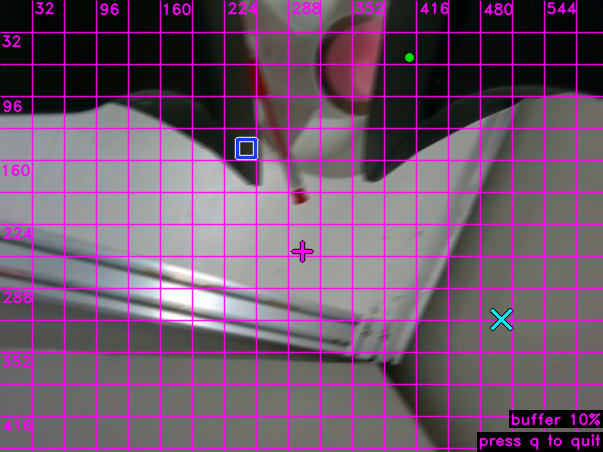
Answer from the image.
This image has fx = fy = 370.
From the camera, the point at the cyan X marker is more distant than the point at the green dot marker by 31.5 centimetres.
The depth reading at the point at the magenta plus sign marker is 38.1 centimetres.
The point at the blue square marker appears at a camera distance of 11.1 centimetres.
